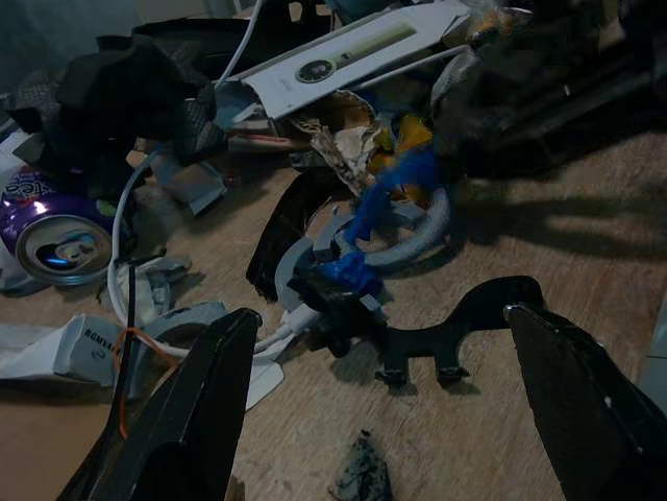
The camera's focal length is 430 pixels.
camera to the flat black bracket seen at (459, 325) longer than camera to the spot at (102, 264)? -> No
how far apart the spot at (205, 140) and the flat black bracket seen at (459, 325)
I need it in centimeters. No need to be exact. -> About 19 centimeters.
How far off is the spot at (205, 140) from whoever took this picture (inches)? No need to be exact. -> Close to 10 inches.
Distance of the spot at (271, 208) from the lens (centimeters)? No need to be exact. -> 28 centimeters from the camera.
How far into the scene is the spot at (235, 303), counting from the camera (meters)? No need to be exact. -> I'd estimate 0.23 meters.
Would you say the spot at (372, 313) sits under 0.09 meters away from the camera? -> No
